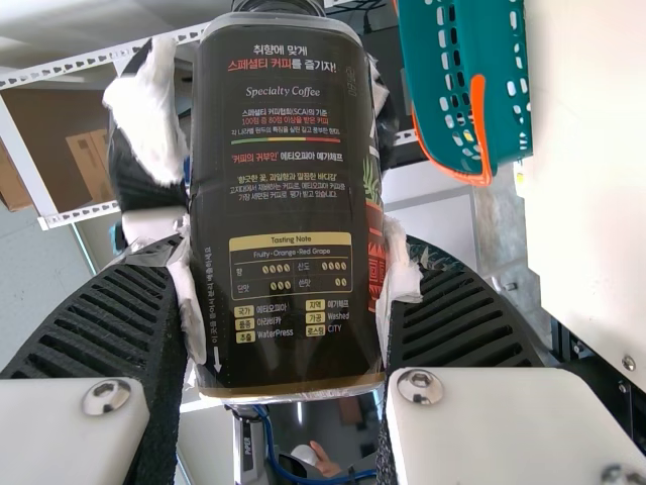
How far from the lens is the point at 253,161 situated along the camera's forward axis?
9.9 centimetres

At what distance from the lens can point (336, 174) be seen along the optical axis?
102 mm

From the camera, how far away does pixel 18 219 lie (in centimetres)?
199.3

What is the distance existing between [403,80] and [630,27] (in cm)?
76.3

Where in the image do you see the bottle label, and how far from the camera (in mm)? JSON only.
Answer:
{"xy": [288, 202], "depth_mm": 98}

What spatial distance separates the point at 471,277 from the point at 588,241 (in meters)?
0.389

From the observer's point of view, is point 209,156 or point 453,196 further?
point 453,196

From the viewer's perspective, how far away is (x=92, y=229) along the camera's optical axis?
7.651 feet

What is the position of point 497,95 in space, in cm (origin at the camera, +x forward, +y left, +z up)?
(42.9, -18.9, 16.0)

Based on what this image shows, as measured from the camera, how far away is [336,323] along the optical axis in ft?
0.319

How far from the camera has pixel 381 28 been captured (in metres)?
1.045

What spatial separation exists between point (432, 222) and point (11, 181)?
2.075 m

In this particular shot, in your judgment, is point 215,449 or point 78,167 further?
point 215,449

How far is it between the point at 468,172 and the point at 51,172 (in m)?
1.062

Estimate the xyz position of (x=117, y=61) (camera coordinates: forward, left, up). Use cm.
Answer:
(91.2, 48.0, 42.0)

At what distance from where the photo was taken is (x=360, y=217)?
102 mm

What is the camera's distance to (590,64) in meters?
0.340

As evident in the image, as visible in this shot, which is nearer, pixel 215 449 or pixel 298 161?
pixel 298 161
